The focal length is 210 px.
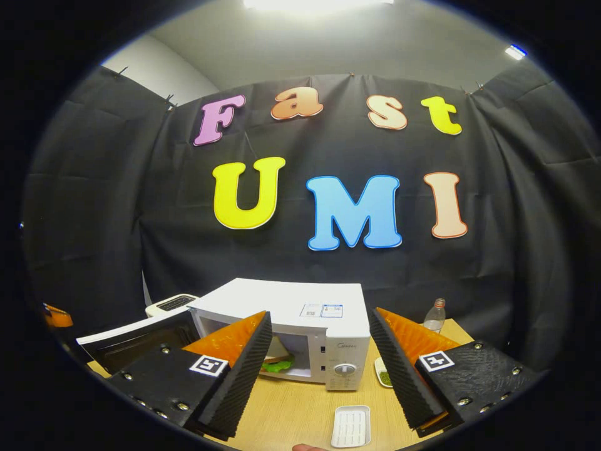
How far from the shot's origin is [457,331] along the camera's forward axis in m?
0.46

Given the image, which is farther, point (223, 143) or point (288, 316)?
point (223, 143)

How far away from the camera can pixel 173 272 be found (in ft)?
2.60

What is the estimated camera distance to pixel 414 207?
67.4 centimetres

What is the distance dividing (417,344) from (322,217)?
661 mm

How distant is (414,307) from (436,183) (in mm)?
577

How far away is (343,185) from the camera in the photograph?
0.73 metres

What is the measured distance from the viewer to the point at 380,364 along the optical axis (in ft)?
1.33

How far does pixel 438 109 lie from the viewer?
0.67m

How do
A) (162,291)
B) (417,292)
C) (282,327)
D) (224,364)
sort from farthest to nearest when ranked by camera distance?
(162,291) > (417,292) > (282,327) > (224,364)

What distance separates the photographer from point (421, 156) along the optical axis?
677mm

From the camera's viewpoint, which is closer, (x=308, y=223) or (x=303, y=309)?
(x=303, y=309)

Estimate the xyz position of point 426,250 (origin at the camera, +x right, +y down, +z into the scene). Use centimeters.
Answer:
(48.1, 10.6, 65.3)

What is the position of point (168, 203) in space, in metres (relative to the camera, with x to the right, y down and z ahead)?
(-0.649, -0.125, 0.819)

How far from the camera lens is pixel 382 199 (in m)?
0.70

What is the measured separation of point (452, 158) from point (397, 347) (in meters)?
0.93

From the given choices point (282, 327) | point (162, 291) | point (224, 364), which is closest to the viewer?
point (224, 364)

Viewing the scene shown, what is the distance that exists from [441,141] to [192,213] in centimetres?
117.0

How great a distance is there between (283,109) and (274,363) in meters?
1.06

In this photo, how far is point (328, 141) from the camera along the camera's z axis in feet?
2.45

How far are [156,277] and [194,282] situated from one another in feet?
0.90

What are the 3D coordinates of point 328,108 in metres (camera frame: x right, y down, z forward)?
(0.113, -0.597, 0.754)

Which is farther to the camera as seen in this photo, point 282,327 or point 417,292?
point 417,292
